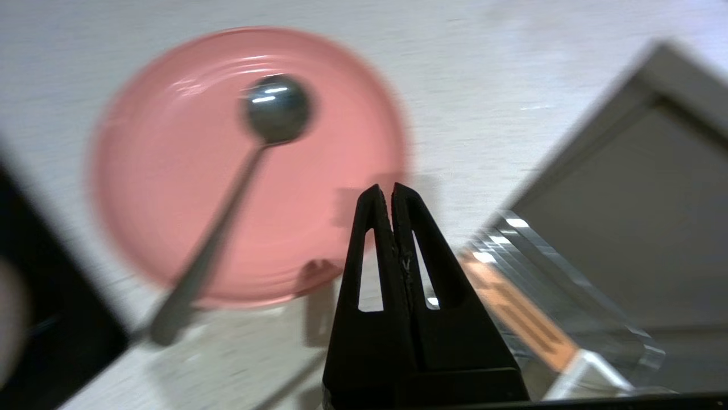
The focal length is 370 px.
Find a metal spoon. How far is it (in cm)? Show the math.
Pixel: (239, 187)
Edge pixels: (182, 332), (290, 77)
Span in pixels = sqrt((290 - 182)^2 + (332 - 77)^2) = 277 px
True span ≈ 17.6 cm
Distance = focal length * true span / span in pixels = 370 * 17.6 / 277 = 23.5 cm
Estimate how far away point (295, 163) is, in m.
0.245
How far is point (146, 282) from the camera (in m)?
0.224
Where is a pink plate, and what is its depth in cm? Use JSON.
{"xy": [171, 187], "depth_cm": 23.3}
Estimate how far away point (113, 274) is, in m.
0.224
